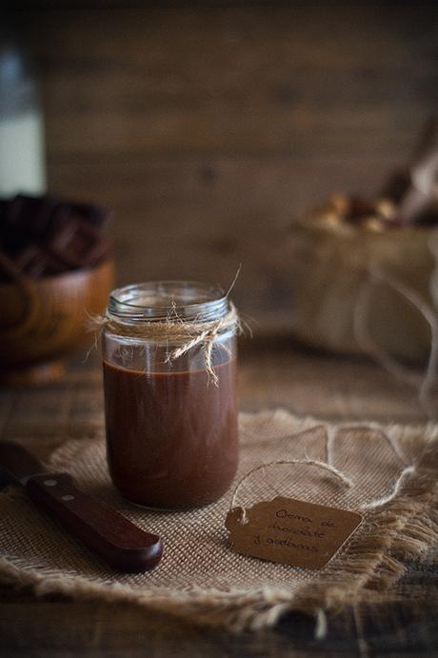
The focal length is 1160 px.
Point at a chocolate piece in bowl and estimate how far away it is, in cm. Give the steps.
Pixel: (77, 243)
Edge pixels: (51, 236), (107, 251)
Apparent span = sqrt((107 - 51)**2 + (251 - 236)**2) = 58 px
True span ~ 3.5 cm
Distance from the camera = focal length * true span / apparent span = 1160 * 3.5 / 58 = 70.0 cm
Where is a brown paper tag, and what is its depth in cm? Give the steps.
Pixel: (290, 531)
Edge pixels: (227, 528), (352, 531)
Apparent span = sqrt((352 - 227)**2 + (531 - 528)**2) = 125 px
True span ~ 5.5 cm
Distance from the camera = focal length * true span / apparent span = 1160 * 5.5 / 125 = 51.0 cm
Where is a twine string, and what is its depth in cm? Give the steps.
Pixel: (178, 332)
Edge pixels: (92, 325), (239, 332)
Apparent span = sqrt((239 - 92)**2 + (332 - 325)**2) = 147 px
True span ~ 6.5 cm
Distance from the camera = focal length * true span / apparent span = 1160 * 6.5 / 147 = 51.3 cm
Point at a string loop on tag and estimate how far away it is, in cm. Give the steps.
Pixel: (288, 463)
Edge pixels: (234, 489), (333, 466)
Apparent span = sqrt((333 - 234)**2 + (489 - 466)**2) = 102 px
True span ~ 4.9 cm
Distance from the camera = focal length * true span / apparent span = 1160 * 4.9 / 102 = 55.7 cm
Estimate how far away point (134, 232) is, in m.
0.913
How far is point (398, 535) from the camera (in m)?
0.515
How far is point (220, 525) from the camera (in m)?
0.528
